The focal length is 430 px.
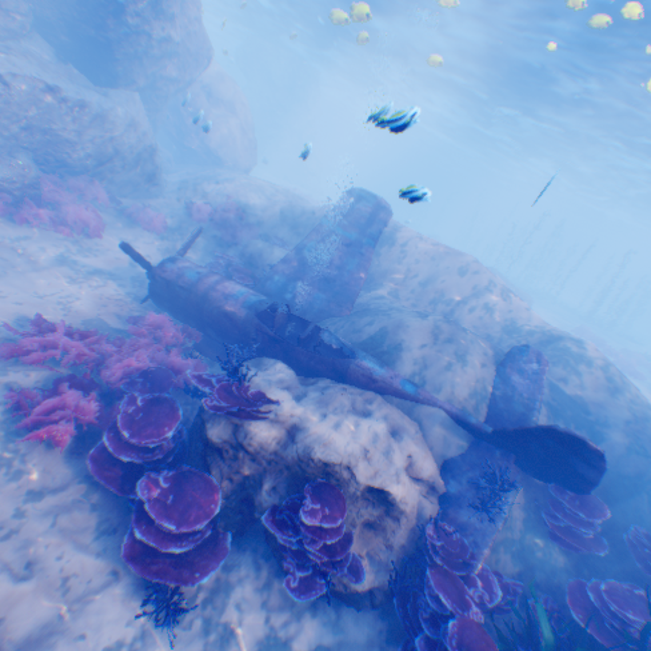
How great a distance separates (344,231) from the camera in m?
13.2

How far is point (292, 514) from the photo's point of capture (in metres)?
6.41

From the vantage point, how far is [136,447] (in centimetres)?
672

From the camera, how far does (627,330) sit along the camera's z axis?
52.2 m

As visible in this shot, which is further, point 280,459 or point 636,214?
point 636,214

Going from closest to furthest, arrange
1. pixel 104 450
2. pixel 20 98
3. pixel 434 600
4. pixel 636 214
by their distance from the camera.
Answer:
pixel 434 600 → pixel 104 450 → pixel 20 98 → pixel 636 214

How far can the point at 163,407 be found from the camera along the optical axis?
7.10 m

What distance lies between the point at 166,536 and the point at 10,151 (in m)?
12.0

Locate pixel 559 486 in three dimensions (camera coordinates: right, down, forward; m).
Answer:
(4.49, 3.07, 7.85)

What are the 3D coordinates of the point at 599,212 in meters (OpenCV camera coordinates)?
(40.50, -16.56, 60.19)

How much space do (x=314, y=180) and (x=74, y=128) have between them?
42.5 meters

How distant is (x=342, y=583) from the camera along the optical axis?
20.7ft

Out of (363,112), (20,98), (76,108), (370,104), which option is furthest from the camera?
(363,112)

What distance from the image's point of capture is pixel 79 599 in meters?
5.59

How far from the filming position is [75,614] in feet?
17.9

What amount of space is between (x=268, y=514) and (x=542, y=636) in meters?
4.27

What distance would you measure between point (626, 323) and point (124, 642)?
55.6 metres

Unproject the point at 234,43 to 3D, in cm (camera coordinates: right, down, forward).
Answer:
(-1202, -3783, 5827)

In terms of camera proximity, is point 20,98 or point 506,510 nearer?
point 506,510

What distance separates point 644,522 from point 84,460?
33.9ft

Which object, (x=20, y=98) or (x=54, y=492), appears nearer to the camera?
(x=54, y=492)

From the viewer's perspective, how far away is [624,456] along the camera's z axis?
29.3ft

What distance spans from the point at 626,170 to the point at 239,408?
127ft
